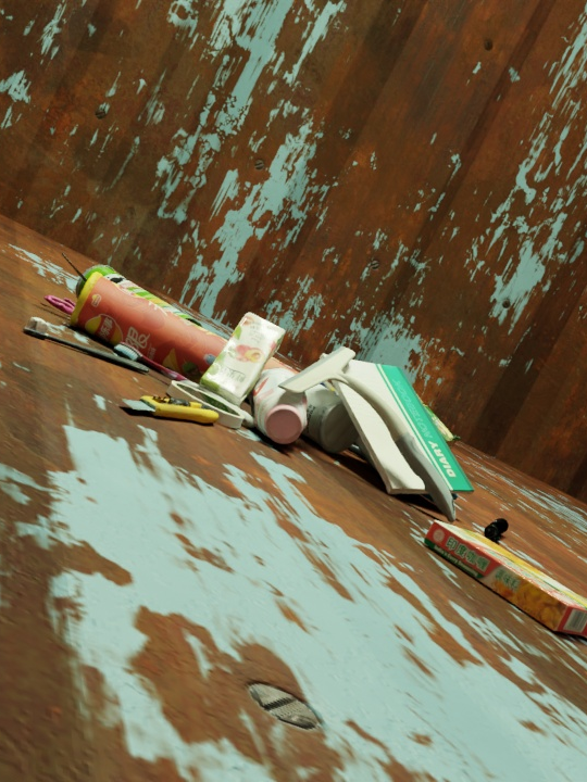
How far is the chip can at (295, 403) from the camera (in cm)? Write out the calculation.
Opposite edges: (254, 422), (351, 422)
Physical size parallel to the image plane ≈ 12.8 cm
Size in pixels = 351 − 254 = 97 px
Focal length ≈ 1000 px
Depth = focal length × physical size ÷ size in pixels = 1000 × 12.8 ÷ 97 = 132.0 cm
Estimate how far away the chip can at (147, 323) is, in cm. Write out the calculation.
Opposite edges: (76, 289), (209, 367)
Physical size parallel to the image plane ≈ 18.6 cm
Size in pixels = √((209 − 76)² + (367 − 289)²) = 154 px
Depth = focal length × physical size ÷ size in pixels = 1000 × 18.6 ÷ 154 = 120.8 cm
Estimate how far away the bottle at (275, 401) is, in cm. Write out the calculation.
Opposite edges: (278, 366), (278, 444)
Physical size parallel to the image plane ≈ 8.8 cm
Size in pixels = 444 − 366 = 78 px
Depth = focal length × physical size ÷ size in pixels = 1000 × 8.8 ÷ 78 = 112.8 cm
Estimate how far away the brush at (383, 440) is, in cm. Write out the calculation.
Opposite edges: (299, 372), (473, 490)
Physical size parallel to the image plane ≈ 28.0 cm
Size in pixels = √((473 − 299)² + (490 − 372)²) = 210 px
Depth = focal length × physical size ÷ size in pixels = 1000 × 28.0 ÷ 210 = 133.3 cm
